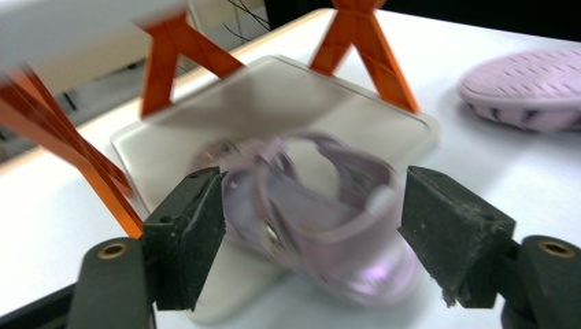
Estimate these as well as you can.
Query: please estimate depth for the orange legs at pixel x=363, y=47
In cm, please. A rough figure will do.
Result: About 27 cm.
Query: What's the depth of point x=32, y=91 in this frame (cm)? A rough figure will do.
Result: About 15 cm.
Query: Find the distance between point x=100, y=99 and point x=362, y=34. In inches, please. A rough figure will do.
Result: About 97 in.
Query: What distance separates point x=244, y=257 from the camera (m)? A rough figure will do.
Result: About 0.20 m.
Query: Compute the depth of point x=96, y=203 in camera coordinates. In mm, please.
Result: About 272 mm.
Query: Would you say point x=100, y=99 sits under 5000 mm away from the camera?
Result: Yes.
